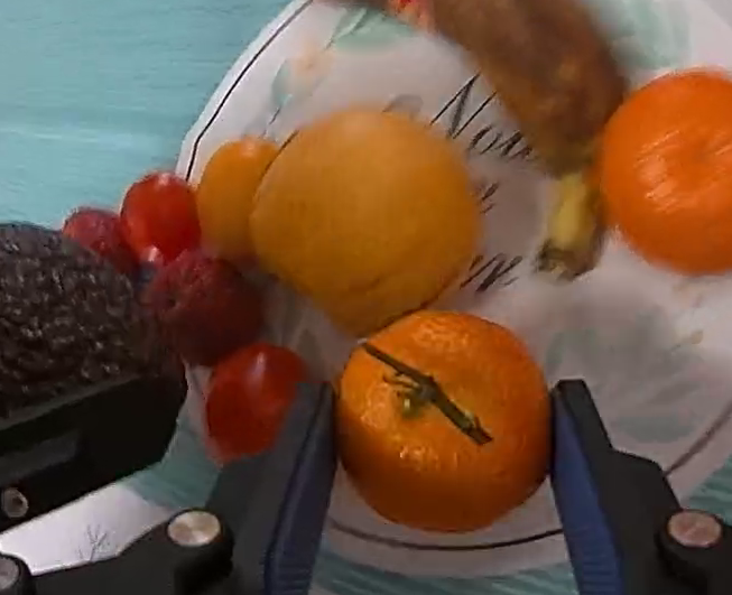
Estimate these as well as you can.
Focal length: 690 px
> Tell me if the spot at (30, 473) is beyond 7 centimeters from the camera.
Yes
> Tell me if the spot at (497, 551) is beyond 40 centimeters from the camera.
No
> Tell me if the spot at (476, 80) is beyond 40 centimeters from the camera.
No
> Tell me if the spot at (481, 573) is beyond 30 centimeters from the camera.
No
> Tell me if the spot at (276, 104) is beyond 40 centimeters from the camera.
No
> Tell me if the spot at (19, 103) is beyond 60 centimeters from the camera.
No
